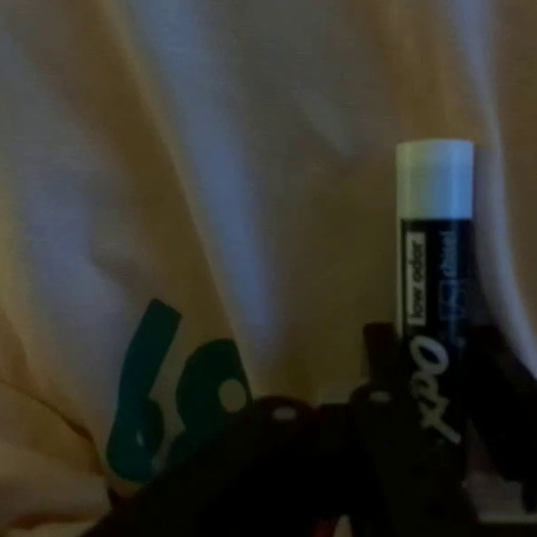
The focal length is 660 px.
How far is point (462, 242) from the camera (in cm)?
15.7
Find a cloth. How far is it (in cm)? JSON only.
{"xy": [150, 105], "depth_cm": 18.3}
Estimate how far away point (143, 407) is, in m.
0.193
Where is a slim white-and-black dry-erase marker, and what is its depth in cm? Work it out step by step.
Position in the image: (433, 162)
Edge pixels: (398, 293), (467, 293)
Size in the image = 467 - 398 = 69 px
Physical size ≈ 1.6 cm
Distance = focal length * physical size / size in the image = 660 * 1.6 / 69 = 15.3 cm
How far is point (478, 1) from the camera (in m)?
0.161
